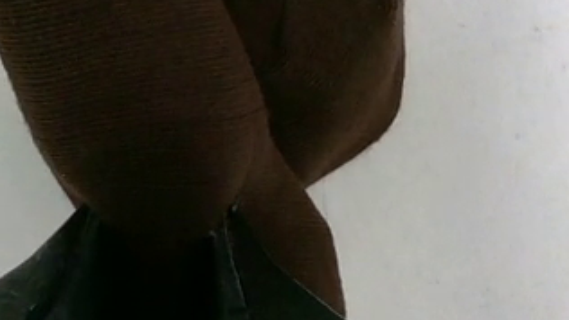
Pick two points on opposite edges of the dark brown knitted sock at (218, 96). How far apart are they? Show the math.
Actual size ~ 8.0 cm
Edge pixels: (50, 164), (401, 23)
Size in the image = sqrt((401 - 50)**2 + (164 - 23)**2) = 378 px
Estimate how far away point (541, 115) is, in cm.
17.1
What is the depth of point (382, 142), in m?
0.169
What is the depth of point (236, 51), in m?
0.131
